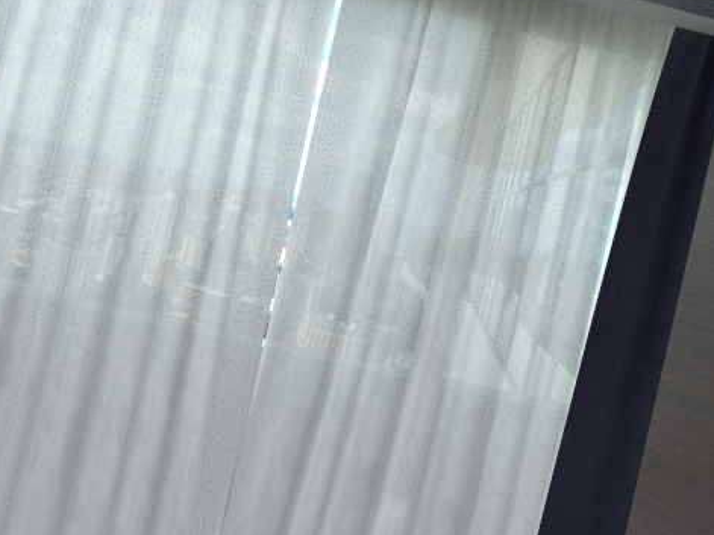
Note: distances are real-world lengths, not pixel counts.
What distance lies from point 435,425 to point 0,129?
1.49 meters

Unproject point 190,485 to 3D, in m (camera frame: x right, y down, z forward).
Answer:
(-0.47, 0.62, 3.80)

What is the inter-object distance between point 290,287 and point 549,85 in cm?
94

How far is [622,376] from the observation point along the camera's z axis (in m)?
3.98

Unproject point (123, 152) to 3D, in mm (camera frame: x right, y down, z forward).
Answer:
(-659, -325, 3735)

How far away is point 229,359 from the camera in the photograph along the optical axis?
3.80 m

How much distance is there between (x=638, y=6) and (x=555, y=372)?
3.52 ft

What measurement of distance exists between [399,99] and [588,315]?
0.84 meters

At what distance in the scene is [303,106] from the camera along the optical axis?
3771 mm

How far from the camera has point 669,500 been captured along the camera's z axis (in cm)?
259

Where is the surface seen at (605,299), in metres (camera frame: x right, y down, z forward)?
(0.72, 0.09, 3.93)

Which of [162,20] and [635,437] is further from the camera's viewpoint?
[635,437]

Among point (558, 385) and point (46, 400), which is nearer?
point (46, 400)

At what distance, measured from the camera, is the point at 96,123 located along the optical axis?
12.1ft

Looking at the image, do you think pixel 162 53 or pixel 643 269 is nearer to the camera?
pixel 162 53

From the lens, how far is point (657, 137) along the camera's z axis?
3.93 metres

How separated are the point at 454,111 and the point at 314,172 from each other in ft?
1.45

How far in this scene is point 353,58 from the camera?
3788mm

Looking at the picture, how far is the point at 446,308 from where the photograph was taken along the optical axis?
3902 millimetres

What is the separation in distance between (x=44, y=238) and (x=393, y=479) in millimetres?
1212

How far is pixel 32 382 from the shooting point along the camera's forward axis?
3702 mm
